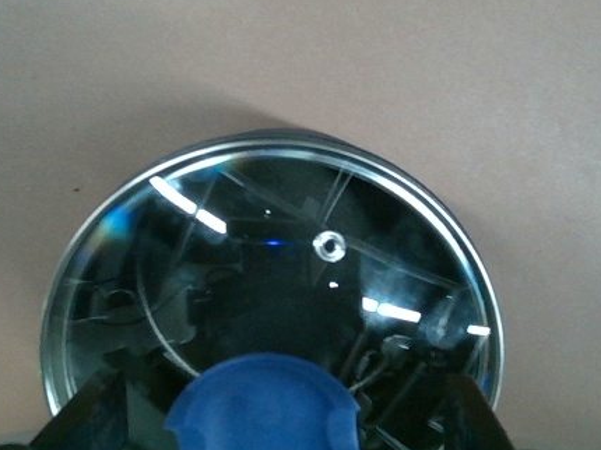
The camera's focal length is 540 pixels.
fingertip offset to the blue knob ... left 0.2 inches, down 0.3 inches, back 0.2 inches
